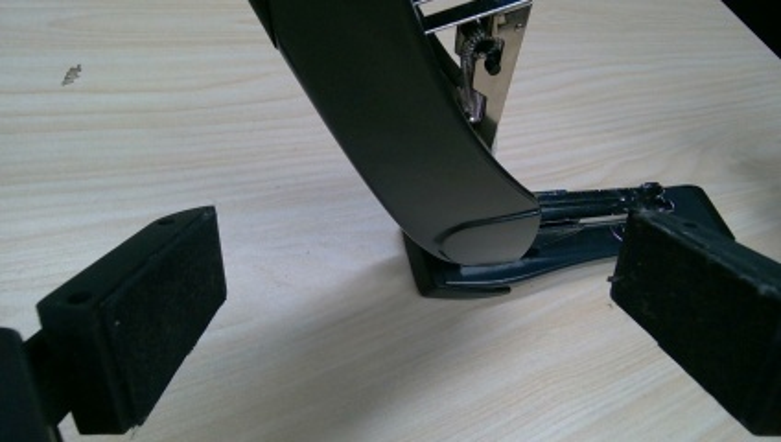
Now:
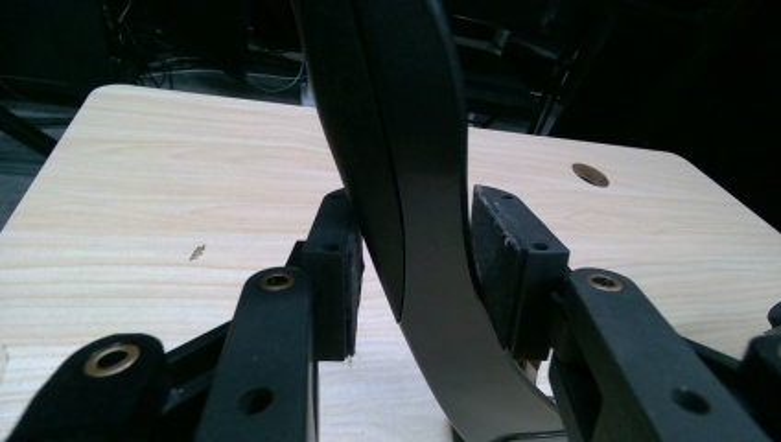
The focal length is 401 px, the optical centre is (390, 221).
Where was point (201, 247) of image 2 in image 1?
[76, 68]
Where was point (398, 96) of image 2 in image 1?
moved
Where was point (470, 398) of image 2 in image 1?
[408, 178]
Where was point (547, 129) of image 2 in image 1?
out of view
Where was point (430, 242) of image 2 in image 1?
moved
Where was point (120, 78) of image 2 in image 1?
out of view
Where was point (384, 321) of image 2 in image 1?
[322, 139]
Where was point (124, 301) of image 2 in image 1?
out of view
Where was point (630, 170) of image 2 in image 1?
out of view
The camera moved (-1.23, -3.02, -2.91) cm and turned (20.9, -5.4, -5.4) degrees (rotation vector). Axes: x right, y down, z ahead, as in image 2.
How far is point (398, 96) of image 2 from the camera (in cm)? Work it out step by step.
Same point in image 1: it moved, so can't triangulate
Estimated depth ≈ 6.8 cm
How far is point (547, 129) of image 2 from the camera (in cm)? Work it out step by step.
Same point in image 1: out of view, so can't triangulate
Estimated depth ≈ 136.3 cm
